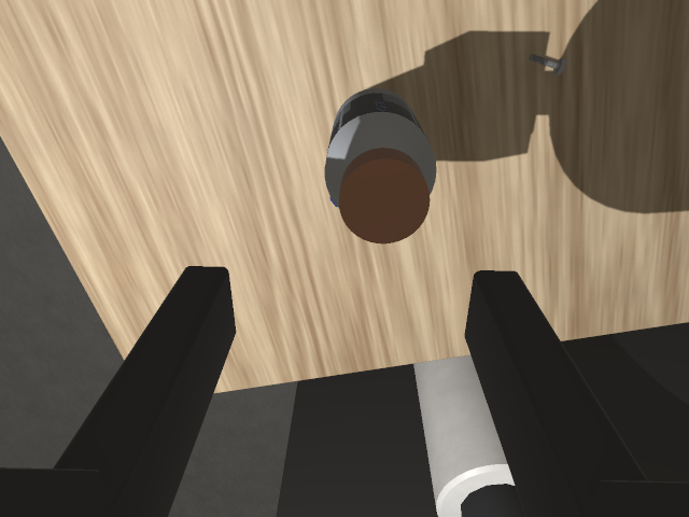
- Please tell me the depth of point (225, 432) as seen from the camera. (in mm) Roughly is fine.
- 1335 mm
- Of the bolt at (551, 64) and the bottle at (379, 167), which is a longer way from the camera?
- the bolt
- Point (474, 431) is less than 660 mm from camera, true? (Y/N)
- Y
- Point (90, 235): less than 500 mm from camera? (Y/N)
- Y
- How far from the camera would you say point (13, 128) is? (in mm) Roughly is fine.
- 248 mm
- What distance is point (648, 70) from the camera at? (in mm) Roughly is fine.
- 228 mm
